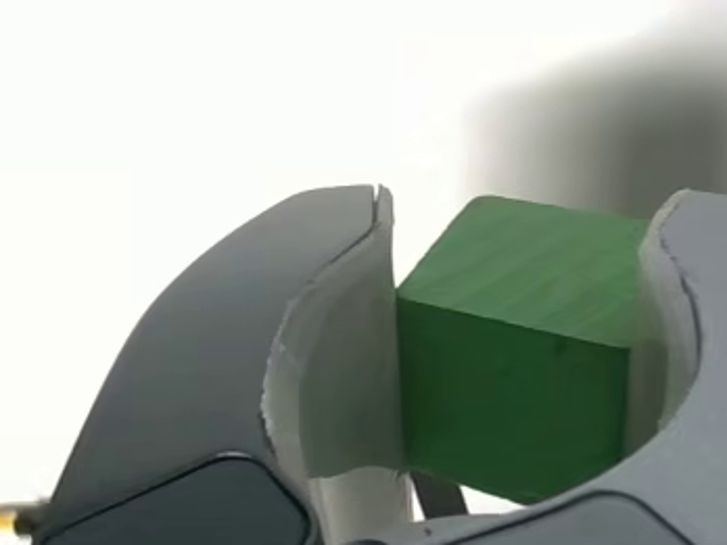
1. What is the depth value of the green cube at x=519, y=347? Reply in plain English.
From where the picture was taken, the green cube at x=519, y=347 is about 4.4 in away.
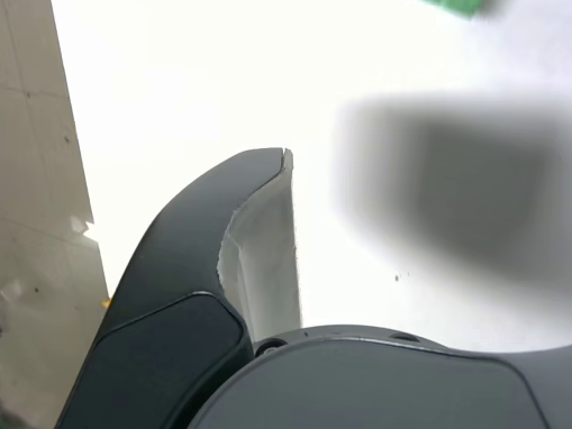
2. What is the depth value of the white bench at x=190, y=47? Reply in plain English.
From where the picture was taken, the white bench at x=190, y=47 is about 10.6 in away.
